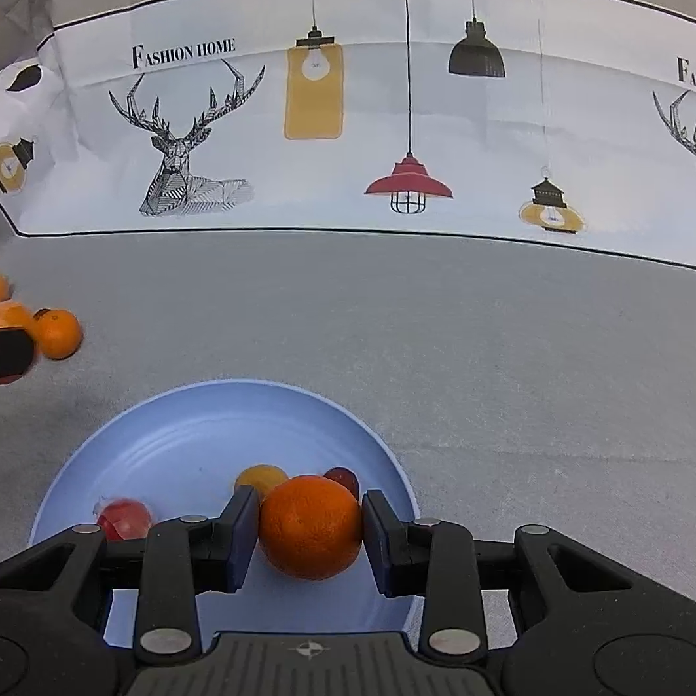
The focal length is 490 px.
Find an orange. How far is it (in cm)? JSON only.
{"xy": [310, 529], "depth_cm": 13.2}
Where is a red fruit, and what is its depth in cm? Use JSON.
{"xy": [124, 517], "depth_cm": 23.1}
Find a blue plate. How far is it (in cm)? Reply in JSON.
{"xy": [175, 452], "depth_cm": 27.7}
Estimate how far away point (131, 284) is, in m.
0.396
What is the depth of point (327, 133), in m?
0.452
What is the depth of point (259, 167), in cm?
46.9
